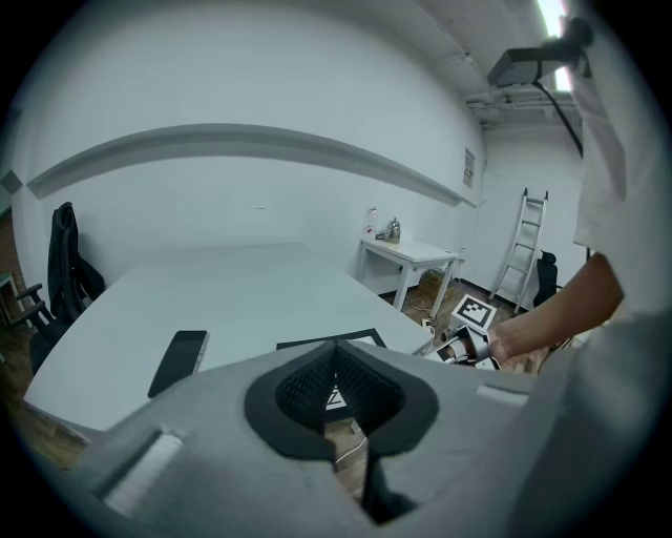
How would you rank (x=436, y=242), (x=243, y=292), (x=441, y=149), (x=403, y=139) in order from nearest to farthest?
1. (x=243, y=292)
2. (x=403, y=139)
3. (x=441, y=149)
4. (x=436, y=242)

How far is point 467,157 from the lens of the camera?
1563 mm

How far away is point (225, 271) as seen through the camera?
21.80 inches

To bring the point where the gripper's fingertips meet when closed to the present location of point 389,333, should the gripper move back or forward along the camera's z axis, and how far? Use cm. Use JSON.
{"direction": "forward", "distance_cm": 23.7}

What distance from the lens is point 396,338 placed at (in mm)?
329

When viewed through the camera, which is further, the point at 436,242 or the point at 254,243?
the point at 436,242

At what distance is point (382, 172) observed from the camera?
125.9 cm

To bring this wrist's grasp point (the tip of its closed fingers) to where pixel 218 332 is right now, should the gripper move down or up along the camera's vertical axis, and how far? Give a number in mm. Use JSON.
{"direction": "down", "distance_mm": 85}

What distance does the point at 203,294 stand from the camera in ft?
1.290

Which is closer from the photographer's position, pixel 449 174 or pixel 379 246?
pixel 379 246

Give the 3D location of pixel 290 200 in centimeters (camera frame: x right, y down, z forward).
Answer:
(-31.9, -47.6, 103.3)

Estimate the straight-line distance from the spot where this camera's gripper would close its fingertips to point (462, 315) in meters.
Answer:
0.232

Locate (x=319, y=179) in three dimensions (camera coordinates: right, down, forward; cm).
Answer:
(-11.9, -65.1, 106.3)

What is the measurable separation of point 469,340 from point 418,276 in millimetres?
2216

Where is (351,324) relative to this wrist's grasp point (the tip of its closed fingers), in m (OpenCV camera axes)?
(0.029, 0.082, 0.261)

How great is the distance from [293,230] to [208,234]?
587mm

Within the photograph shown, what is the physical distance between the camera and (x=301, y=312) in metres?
0.394

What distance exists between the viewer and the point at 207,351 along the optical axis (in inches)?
9.15

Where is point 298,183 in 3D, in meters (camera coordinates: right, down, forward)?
(-0.260, -0.594, 1.014)

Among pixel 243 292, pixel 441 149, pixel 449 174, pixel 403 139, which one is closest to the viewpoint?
pixel 243 292

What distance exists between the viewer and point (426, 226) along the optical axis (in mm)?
1786

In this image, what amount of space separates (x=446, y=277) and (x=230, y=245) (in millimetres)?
1895

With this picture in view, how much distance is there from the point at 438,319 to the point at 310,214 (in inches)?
67.18

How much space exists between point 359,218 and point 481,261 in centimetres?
255.9

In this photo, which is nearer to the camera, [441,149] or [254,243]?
[254,243]

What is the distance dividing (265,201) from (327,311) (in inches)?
35.82

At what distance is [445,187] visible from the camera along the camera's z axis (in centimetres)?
153.6
